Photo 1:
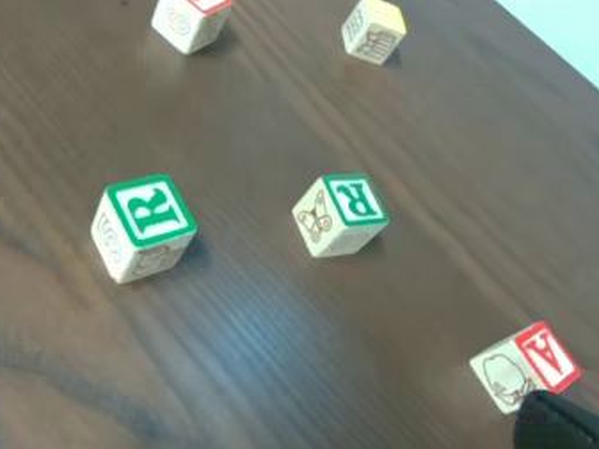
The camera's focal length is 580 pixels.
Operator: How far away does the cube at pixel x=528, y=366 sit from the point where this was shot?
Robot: ~27.8 centimetres.
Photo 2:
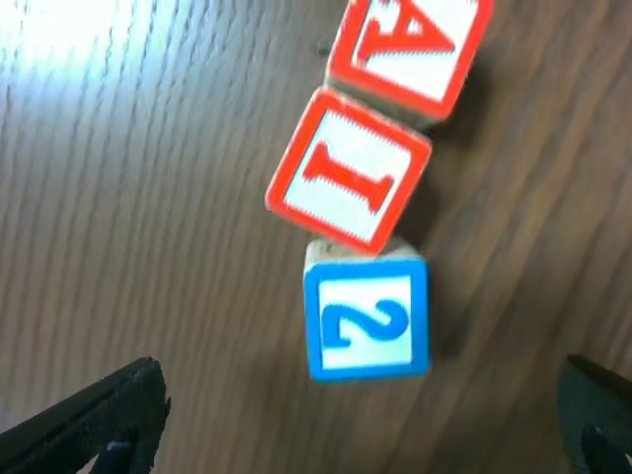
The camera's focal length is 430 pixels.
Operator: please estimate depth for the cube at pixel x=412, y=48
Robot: ~9.1 centimetres.
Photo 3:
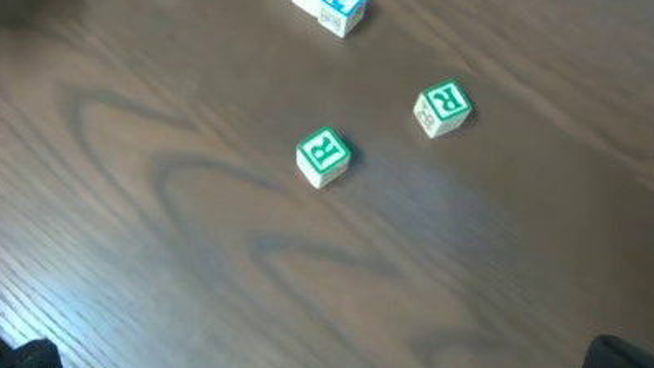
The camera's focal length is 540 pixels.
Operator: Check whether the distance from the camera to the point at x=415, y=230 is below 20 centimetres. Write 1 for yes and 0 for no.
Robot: 0
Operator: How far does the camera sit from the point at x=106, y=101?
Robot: ~42.4 centimetres.
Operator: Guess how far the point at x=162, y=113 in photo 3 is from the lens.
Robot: ~42.3 centimetres.
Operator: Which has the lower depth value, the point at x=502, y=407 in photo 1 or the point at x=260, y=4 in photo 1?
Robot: The point at x=502, y=407 in photo 1.
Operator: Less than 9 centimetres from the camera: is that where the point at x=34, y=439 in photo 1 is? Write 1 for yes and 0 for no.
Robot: 0
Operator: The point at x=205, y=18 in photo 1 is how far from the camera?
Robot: ~31.1 centimetres.
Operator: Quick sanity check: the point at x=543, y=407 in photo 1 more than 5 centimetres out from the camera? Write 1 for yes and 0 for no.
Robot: 1
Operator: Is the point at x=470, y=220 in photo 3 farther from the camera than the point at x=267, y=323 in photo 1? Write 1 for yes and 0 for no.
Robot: 1
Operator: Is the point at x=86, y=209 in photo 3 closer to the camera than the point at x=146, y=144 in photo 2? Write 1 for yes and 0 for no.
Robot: 0
